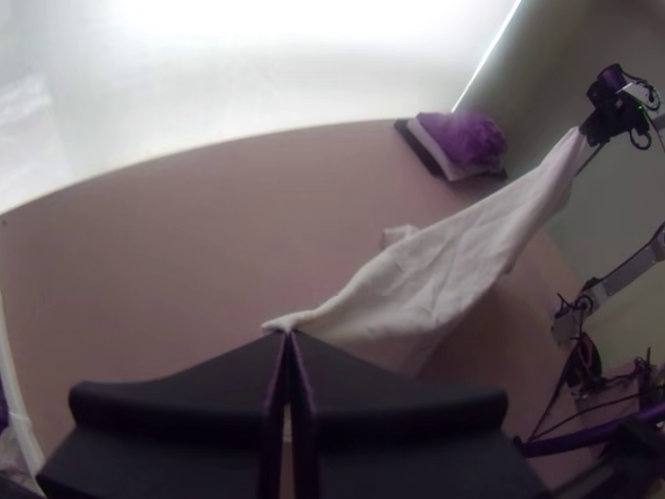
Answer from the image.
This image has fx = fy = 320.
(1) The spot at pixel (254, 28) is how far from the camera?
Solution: 49.4 centimeters.
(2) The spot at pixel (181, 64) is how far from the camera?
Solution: 46.7 centimeters.
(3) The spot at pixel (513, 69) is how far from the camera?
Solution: 105.4 centimeters.
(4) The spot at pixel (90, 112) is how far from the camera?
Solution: 41.1 centimeters.
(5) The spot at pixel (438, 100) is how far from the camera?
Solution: 107.1 centimeters.
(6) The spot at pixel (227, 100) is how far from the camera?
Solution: 60.0 centimeters.
